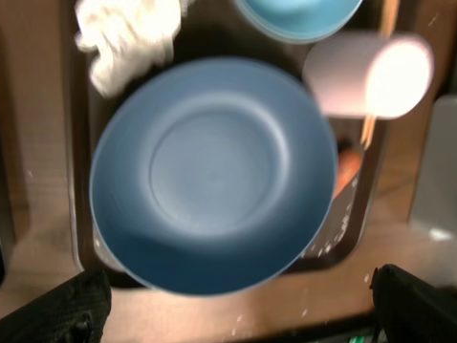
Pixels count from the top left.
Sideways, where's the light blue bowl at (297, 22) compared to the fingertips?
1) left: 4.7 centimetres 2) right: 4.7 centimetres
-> 2
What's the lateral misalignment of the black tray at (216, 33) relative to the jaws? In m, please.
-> left: 0.018 metres
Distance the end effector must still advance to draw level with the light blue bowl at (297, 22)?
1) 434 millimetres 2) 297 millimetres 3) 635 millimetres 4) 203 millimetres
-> 4
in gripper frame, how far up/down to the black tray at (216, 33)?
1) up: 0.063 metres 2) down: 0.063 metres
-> 1
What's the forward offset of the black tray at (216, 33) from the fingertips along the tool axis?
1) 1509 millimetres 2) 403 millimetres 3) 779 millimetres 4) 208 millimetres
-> 4
